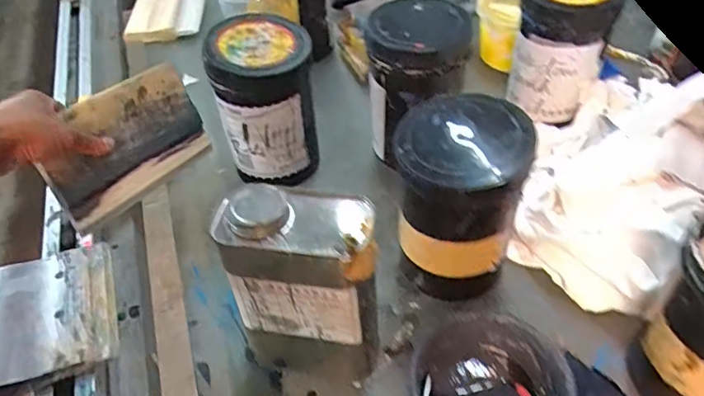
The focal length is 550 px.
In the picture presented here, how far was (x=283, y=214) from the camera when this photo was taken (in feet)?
1.264

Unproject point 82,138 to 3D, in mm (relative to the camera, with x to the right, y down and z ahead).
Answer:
(-252, -56, 514)

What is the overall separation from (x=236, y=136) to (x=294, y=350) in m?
0.246

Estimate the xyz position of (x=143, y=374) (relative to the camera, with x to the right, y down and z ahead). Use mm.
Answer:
(-184, 155, 482)

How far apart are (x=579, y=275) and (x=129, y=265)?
18.50 inches

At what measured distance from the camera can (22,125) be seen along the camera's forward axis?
1.427ft

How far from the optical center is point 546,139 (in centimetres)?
63.1

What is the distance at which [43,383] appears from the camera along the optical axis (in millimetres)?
451

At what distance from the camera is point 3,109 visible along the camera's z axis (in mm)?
430

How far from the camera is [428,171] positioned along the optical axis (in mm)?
431

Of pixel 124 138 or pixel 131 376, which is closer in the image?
pixel 131 376

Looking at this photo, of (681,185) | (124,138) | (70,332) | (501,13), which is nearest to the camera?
(70,332)

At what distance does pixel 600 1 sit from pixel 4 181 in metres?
1.310

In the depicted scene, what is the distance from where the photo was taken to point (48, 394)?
0.454 meters

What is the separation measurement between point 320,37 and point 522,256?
1.701ft

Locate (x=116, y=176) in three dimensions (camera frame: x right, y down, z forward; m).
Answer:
(-0.254, -0.024, 0.593)

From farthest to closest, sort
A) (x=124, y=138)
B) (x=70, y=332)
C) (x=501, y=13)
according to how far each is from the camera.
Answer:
1. (x=501, y=13)
2. (x=124, y=138)
3. (x=70, y=332)

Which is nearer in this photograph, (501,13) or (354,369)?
(354,369)

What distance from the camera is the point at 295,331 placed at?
17.12 inches

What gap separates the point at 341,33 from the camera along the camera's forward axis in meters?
0.863

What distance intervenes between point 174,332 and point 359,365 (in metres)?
1.254

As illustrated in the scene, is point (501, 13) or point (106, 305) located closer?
point (106, 305)

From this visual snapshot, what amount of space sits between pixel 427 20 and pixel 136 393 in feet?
1.489
